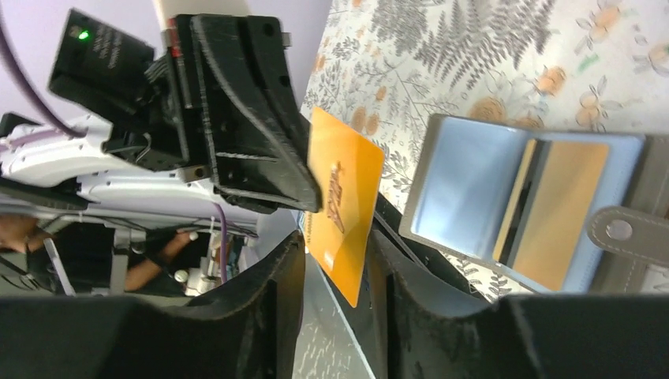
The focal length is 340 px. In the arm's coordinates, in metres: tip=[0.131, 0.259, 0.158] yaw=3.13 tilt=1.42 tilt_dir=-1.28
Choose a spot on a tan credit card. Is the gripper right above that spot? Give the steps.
Tan credit card: pixel (345, 155)
Spot straight below the gripper: (350, 237)
Gap right in the image ≈ 0.017 m
Gap up in the image ≈ 0.031 m
Image right, in the arm's axes = (cos(yaw), sin(yaw)) = (cos(3.13), sin(3.13)) = (-1.000, 0.012)
Image up, in the arm's axes = (-sin(yaw), cos(yaw)) = (-0.012, -1.000)
Move = gap right * image right + gap up * image up = 0.017 * (-1.000, 0.012) + 0.031 * (-0.012, -1.000) = (-0.017, -0.031) m
Goal = tip + move = (0.131, 0.259) + (-0.017, -0.031) = (0.114, 0.228) m
Distance to move = sqrt((-0.017)^2 + (-0.031)^2) = 0.035 m
Lined up (within 0.02 m)? 0.035 >= 0.02, so no
